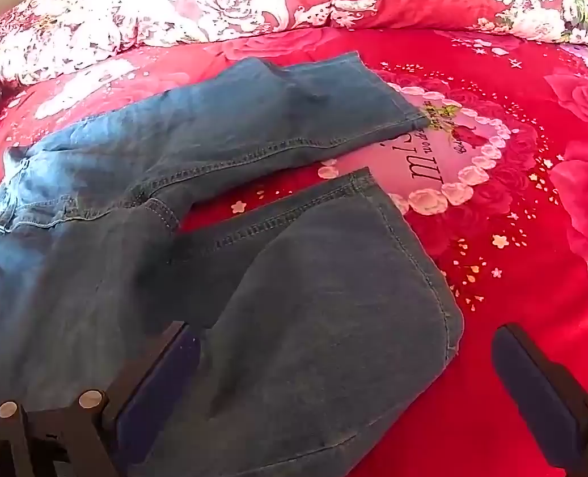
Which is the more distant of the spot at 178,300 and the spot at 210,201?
spot at 210,201
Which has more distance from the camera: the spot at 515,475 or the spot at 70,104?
spot at 70,104
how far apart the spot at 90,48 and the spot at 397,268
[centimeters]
79.4
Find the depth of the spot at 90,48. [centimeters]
59.9
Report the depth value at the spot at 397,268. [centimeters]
19.4
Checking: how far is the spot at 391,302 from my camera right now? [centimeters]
17.6
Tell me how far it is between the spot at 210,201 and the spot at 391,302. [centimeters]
18.5
